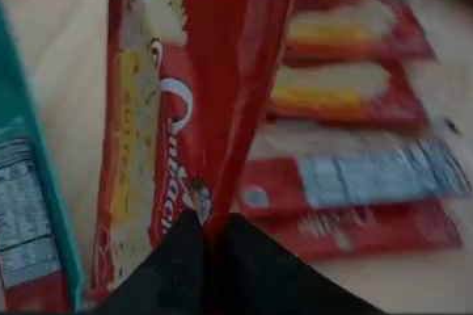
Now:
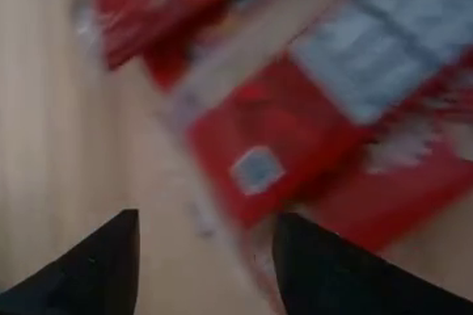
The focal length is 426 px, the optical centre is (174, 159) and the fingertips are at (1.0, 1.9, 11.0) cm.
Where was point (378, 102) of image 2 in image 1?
[320, 202]
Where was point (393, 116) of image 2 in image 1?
[321, 211]
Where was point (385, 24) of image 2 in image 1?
[339, 175]
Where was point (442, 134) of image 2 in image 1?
[332, 230]
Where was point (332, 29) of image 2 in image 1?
[318, 162]
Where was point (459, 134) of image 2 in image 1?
[338, 235]
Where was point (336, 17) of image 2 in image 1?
[322, 159]
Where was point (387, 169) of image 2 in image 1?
[305, 232]
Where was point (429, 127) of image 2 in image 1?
[329, 225]
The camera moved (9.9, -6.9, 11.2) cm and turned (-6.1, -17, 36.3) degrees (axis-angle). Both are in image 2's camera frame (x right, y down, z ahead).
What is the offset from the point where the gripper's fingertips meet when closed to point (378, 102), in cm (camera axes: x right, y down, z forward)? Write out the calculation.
Match in image 1: (320, 202)
Lens distortion: small
With the camera's turn undone = (320, 202) rotated by (6.1, 17, -36.3) degrees = (457, 8)
Parallax in y = 8 - 102 = -94 px
Pixels from centre = 8 - 159 = -151 px
Depth = (focal length * move down - pixels from centre * move ahead) / parallax = (426 * (-6.9) - (-151) * 11.2) / (-94) = (-2939.4 - (-1691.2)) / (-94) = -1248.2 / (-94) = 13.3 cm
Right of the camera = (x - centre x) * depth / focal length = (378 - 174) * 13.3 / 426 = 6.4 cm
Down from the camera = (y - centre y) * depth / focal length = (102 - 159) * 13.3 / 426 = -1.8 cm
Offset = (right, down, depth) - fingertips = (6.4, -1.8, 13.3) - (1.0, 1.9, 11.0) = (5.4, -3.7, 2.3) cm
Is that point where the fingertips would close? no
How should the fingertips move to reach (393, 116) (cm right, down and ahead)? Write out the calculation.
Match in image 1: (321, 211)
Lens distortion: small
With the camera's turn undone = (321, 211) rotated by (6.1, 17, -36.3) degrees = (464, 16)
Parallax in y = 16 - 116 = -100 px
Pixels from centre = 16 - 159 = -143 px
Depth = (focal length * move down - pixels from centre * move ahead) / parallax = (426 * (-6.9) - (-143) * 11.2) / (-100) = (-2939.4 - (-1601.6)) / (-100) = -1337.8 / (-100) = 13.4 cm
Right of the camera = (x - centre x) * depth / focal length = (393 - 174) * 13.4 / 426 = 6.9 cm
Down from the camera = (y - centre y) * depth / focal length = (116 - 159) * 13.4 / 426 = -1.4 cm
Offset = (right, down, depth) - fingertips = (6.9, -1.4, 13.4) - (1.0, 1.9, 11.0) = (5.9, -3.3, 2.4) cm
Is that point where the fingertips would close? no
